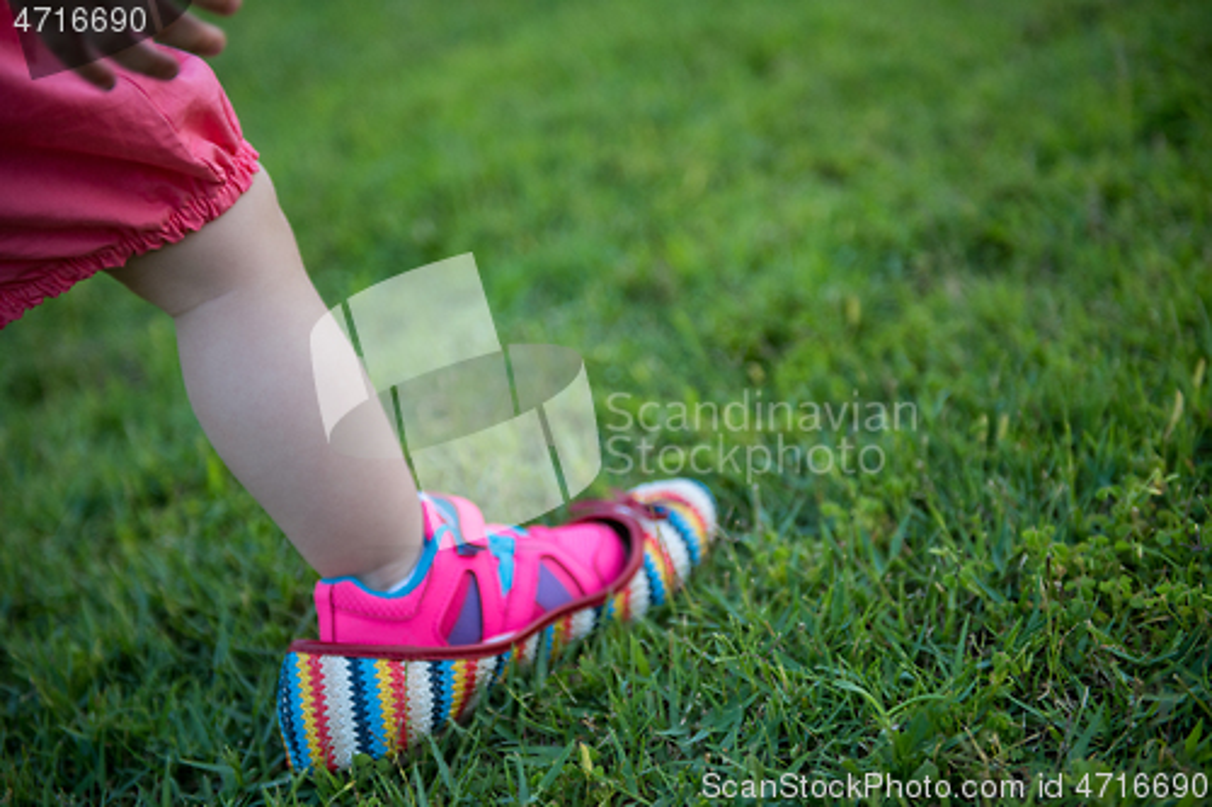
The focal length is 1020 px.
Q: Checking: how far is the oversized shoe @ [464, 674] from my camera right now? Reply in plain English.
A: The estimated depth of the oversized shoe @ [464, 674] from the camera is 475 mm.
Q: Checking: how far is pixel [629, 679] from my camera right now? Reply in plain English.
A: The estimated depth of pixel [629, 679] from the camera is 480 mm.
Q: Checking: how far is pixel [1079, 391] from my camera right now? Reply in plain English.
A: The estimated depth of pixel [1079, 391] from the camera is 587 mm.
Q: Checking: how far is pixel [653, 444] from my camera right now? Reply in plain English.
A: The estimated depth of pixel [653, 444] from the camera is 668 mm.
